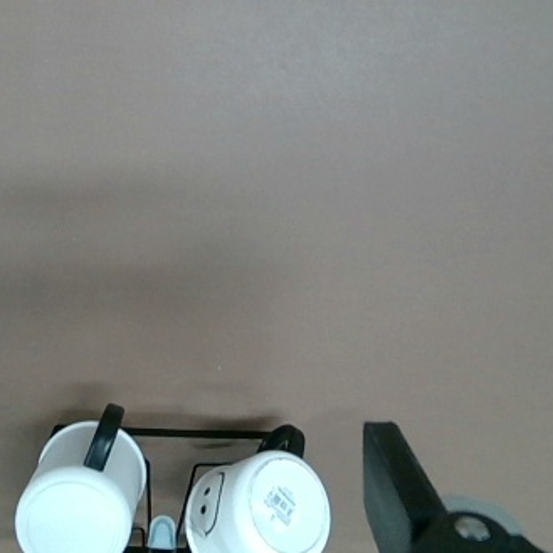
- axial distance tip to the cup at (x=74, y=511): 30 centimetres
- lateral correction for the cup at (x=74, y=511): left
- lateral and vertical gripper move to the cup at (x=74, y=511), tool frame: left: 9 centimetres, then down: 21 centimetres
